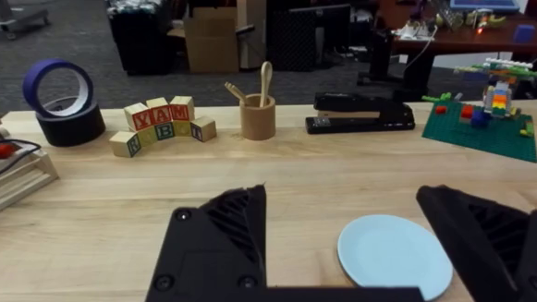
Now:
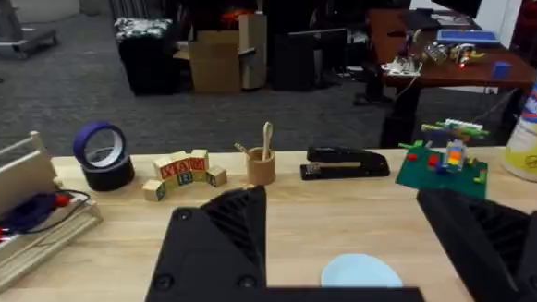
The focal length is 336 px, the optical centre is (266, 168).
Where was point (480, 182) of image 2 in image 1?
[527, 134]
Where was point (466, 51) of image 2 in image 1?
[484, 15]
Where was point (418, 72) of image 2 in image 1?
[432, 37]
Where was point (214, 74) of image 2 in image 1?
[211, 52]
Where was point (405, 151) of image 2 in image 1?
[430, 104]
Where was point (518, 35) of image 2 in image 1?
[532, 9]
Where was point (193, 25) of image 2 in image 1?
[189, 3]
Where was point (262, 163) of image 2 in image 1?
[259, 109]
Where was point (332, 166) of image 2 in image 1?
[344, 117]
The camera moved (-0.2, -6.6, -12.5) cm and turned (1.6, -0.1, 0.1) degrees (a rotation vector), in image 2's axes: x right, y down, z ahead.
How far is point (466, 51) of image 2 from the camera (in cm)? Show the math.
In image 1: (484, 15)
Lens distortion: small
Without the rotation = (484, 15) rotated by (-1.6, 0.1, -0.1) degrees = (482, 26)
Parallax in y = 26 - 51 = -25 px
Pixels from centre = 26 - 168 = -142 px
Depth = (focal length * move down - pixels from centre * move ahead) / parallax = (336 * (-6.6) - (-142) * (-12.5)) / (-25) = (-2217.6 - 1775) / (-25) = -3992.6 / (-25) = 159.7 cm
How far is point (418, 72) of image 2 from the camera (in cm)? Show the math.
In image 1: (432, 37)
Lens distortion: small
Without the rotation = (432, 37) rotated by (-1.6, 0.1, -0.1) degrees = (431, 47)
Parallax in y = 47 - 72 = -25 px
Pixels from centre = 47 - 168 = -121 px
Depth = (focal length * move down - pixels from centre * move ahead) / parallax = (336 * (-6.6) - (-121) * (-12.5)) / (-25) = (-2217.6 - 1512.5) / (-25) = -3730.1 / (-25) = 149.2 cm
